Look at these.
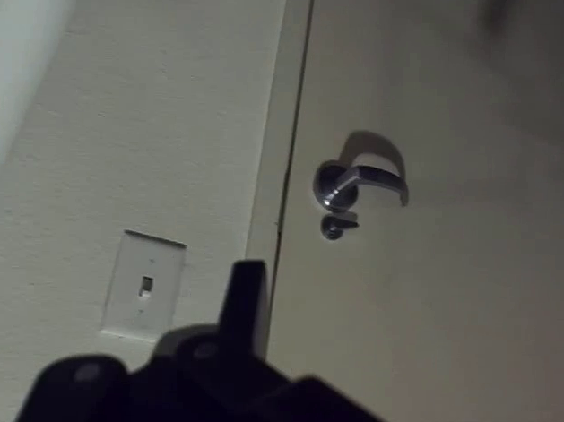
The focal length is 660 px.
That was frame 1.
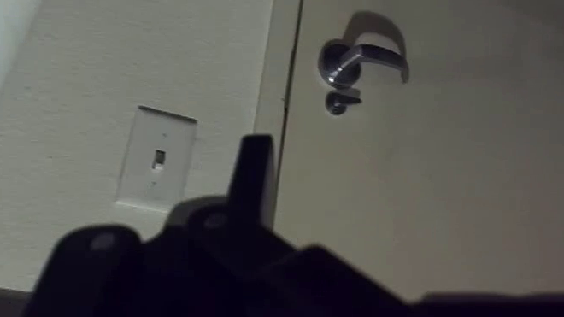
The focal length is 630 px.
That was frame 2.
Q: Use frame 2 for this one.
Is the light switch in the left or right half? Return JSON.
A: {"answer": "left"}
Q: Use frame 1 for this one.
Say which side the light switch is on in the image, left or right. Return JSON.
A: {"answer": "left"}
